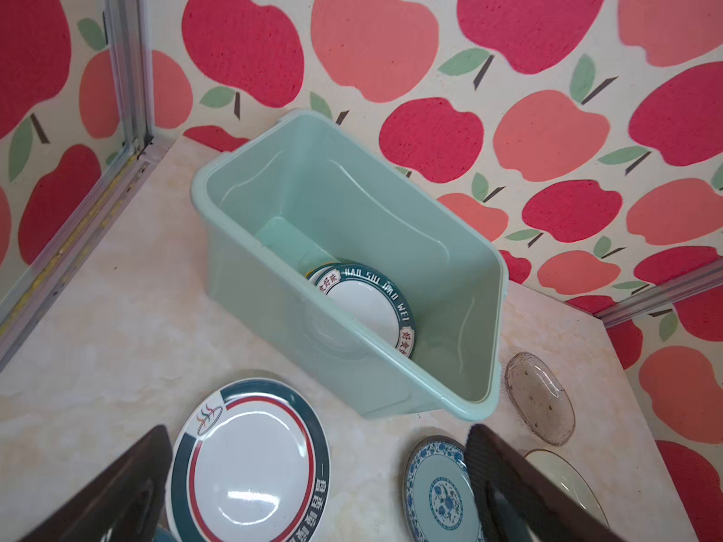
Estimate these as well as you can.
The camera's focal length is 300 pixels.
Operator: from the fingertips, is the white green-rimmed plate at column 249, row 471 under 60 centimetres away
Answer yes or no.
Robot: Yes
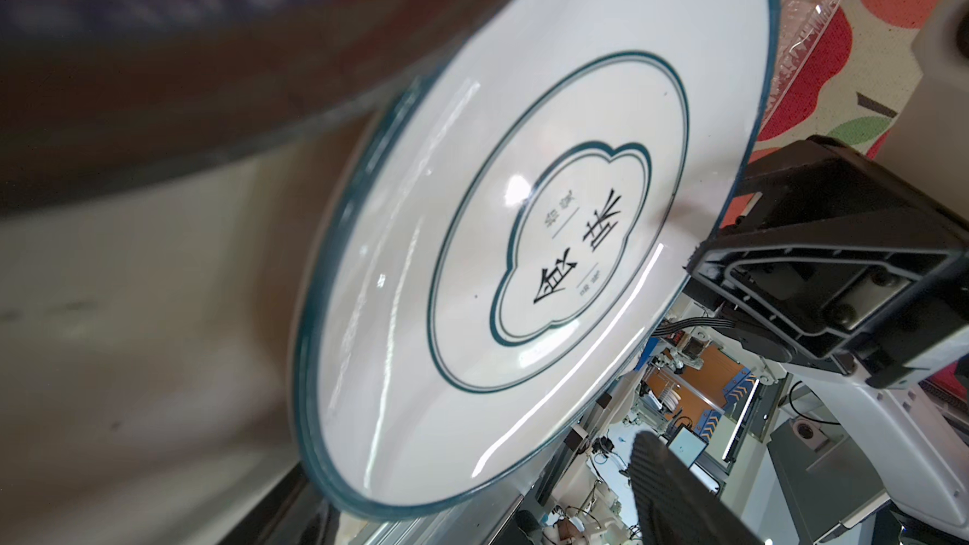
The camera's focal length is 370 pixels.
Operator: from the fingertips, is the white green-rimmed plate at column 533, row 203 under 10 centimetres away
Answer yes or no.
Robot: Yes
